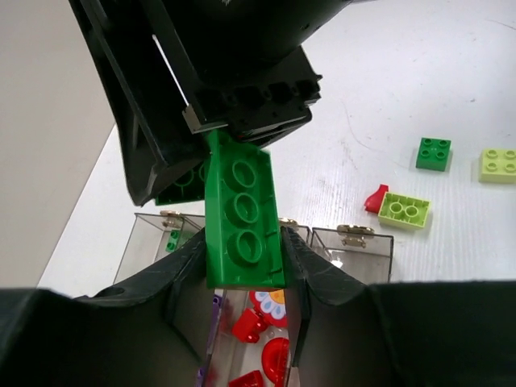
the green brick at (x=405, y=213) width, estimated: 1.9 in
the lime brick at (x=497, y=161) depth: 13.4 in
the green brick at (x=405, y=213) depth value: 13.6 in
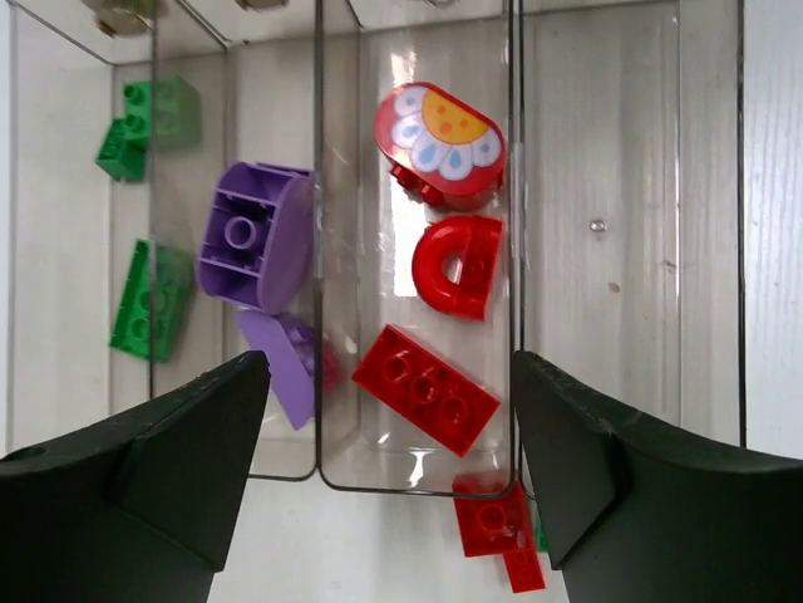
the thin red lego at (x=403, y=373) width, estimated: 1.2 in
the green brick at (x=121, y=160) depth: 10.7 in
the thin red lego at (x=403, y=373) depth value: 9.1 in
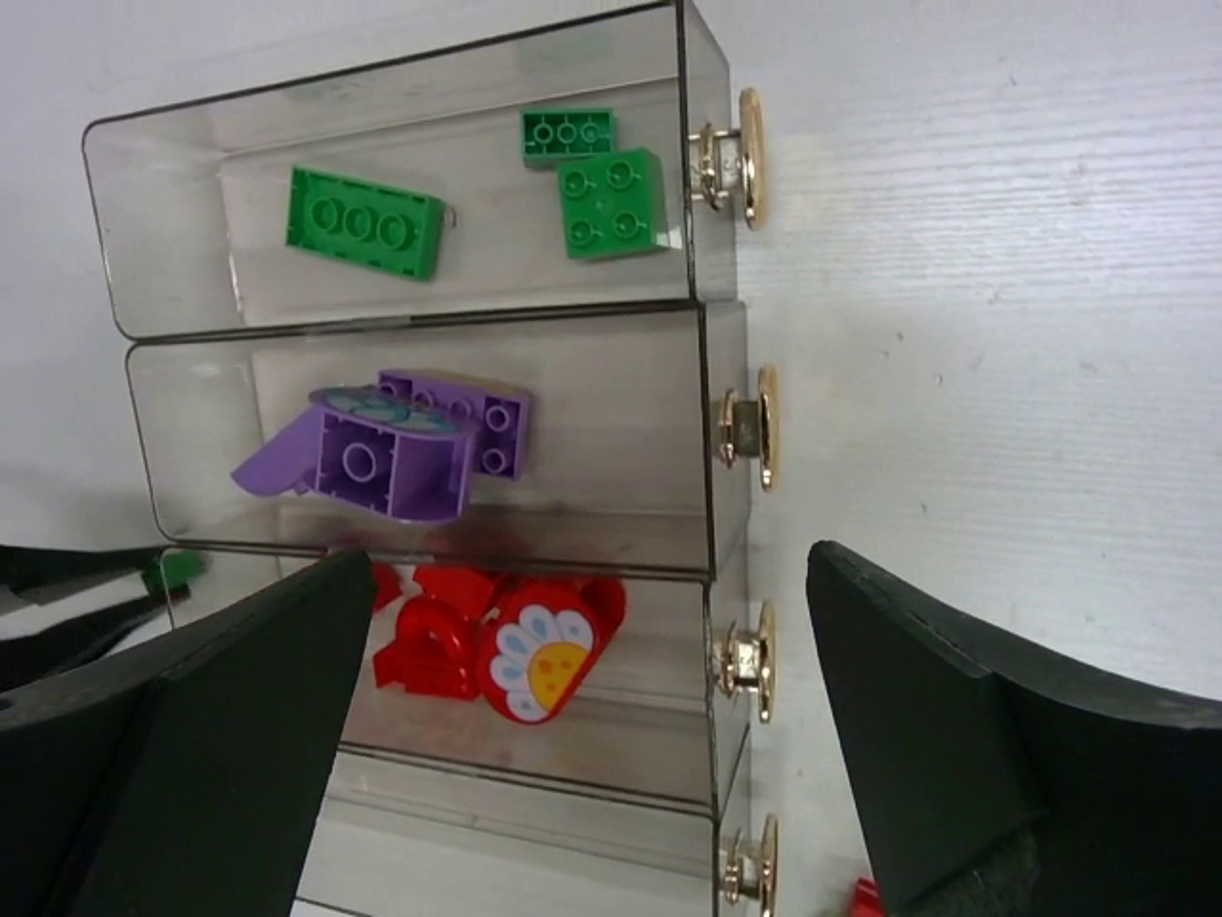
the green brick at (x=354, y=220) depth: 11.7 in
